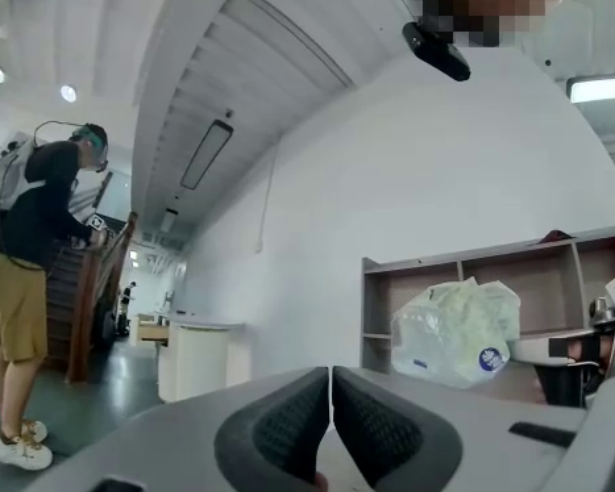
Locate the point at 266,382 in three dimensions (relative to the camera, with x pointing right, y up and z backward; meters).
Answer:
(-0.021, -0.063, -0.080)

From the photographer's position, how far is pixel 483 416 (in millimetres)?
36

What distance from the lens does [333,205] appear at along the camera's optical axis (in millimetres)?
1100

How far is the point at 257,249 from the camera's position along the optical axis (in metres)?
1.61

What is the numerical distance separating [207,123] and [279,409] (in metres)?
2.47

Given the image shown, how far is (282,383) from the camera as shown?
0.256 ft

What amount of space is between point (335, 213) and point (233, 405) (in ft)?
3.47

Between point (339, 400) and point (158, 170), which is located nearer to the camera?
point (339, 400)

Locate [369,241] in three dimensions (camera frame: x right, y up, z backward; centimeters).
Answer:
(27.1, 2.4, -84.9)

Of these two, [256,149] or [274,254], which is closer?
[274,254]

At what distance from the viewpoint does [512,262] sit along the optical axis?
0.32m

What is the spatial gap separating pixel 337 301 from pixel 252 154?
2046mm

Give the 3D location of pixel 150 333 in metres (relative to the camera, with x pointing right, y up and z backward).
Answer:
(-1.373, -0.702, -1.400)

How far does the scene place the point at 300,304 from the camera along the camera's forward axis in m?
1.08

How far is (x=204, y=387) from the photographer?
1.02m

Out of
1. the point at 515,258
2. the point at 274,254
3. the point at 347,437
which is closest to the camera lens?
the point at 347,437

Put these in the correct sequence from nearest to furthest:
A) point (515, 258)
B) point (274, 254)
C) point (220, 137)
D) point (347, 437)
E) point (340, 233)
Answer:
point (347, 437) < point (515, 258) < point (340, 233) < point (274, 254) < point (220, 137)

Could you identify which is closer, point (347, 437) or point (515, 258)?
point (347, 437)

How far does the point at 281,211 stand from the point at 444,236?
1156mm

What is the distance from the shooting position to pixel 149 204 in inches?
114.24

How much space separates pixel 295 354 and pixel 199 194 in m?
2.70

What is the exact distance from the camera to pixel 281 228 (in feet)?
4.76

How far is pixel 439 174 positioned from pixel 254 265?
4.514 ft
